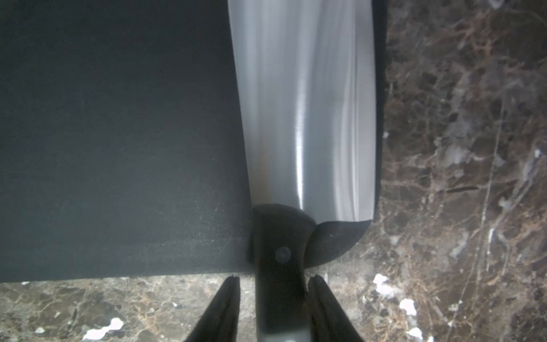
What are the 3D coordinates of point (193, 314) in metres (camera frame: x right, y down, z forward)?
(-0.048, 0.081, 0.118)

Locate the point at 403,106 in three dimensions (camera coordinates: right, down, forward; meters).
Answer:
(0.070, -0.033, 0.102)

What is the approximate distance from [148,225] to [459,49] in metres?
0.186

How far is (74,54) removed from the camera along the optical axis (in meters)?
0.089

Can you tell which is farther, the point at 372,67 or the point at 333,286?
the point at 333,286

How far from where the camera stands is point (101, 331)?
0.389 feet

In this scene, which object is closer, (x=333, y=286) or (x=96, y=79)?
(x=96, y=79)

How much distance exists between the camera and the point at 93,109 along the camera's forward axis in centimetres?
9.3

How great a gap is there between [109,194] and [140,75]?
60 mm

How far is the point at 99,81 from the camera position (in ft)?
0.299

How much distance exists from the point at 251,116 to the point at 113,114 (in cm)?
6.8

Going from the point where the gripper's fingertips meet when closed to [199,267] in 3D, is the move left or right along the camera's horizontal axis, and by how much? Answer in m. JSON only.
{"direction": "left", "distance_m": 0.043}

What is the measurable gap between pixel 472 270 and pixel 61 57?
0.800ft

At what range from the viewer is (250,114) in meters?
0.098

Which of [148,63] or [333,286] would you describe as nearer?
[148,63]

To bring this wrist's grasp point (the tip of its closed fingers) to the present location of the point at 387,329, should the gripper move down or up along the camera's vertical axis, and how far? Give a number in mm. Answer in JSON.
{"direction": "down", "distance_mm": 41}

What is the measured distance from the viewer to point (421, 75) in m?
0.099

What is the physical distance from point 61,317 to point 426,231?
0.224 m

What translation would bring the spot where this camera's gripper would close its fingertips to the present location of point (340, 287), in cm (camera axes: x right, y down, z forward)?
(4.2, 1.5, 2.3)

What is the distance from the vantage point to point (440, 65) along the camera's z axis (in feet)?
0.325

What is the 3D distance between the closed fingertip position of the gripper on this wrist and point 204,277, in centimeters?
4.5

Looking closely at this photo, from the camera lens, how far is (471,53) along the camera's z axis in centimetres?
9.9

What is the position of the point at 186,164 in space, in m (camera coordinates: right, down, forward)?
(-0.044, -0.005, 0.101)

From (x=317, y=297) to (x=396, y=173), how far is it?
3.00 inches

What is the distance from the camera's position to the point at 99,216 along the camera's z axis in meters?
0.104
